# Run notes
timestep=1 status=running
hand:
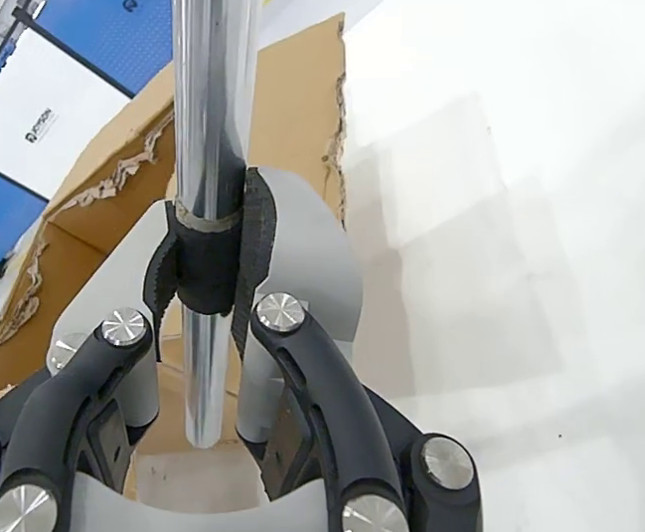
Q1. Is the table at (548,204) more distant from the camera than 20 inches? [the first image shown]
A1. nope

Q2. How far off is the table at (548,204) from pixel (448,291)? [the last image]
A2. 3.2 inches

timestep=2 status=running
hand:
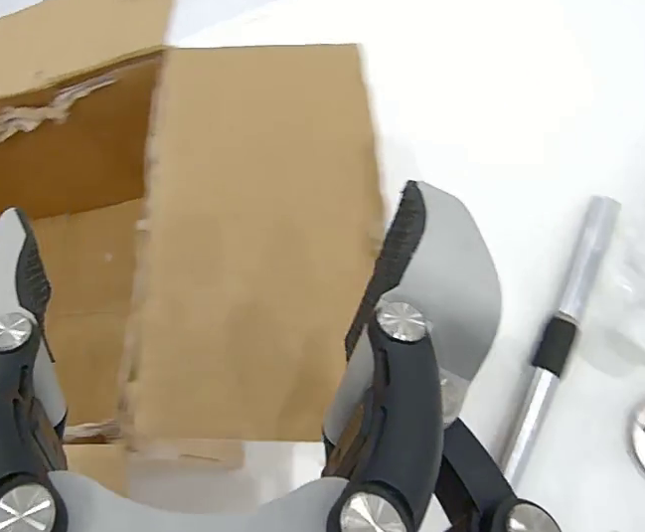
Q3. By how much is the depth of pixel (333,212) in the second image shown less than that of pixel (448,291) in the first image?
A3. 3.7 inches

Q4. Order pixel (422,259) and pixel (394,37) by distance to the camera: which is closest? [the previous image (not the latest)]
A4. pixel (422,259)

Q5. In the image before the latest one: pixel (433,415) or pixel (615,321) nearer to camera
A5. pixel (615,321)

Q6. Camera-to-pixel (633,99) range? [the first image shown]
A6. 11.9 inches

